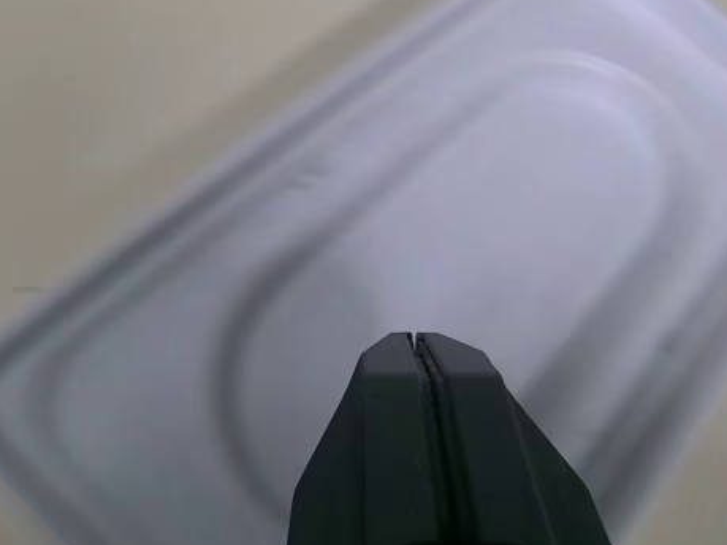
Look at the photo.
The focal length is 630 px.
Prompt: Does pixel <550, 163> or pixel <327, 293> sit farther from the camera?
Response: pixel <550, 163>

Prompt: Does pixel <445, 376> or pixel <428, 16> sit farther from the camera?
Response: pixel <428, 16>

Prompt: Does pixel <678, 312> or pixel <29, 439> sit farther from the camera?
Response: pixel <678, 312>

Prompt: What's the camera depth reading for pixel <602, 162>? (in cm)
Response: 14.2

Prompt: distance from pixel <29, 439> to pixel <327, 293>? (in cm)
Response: 5.5

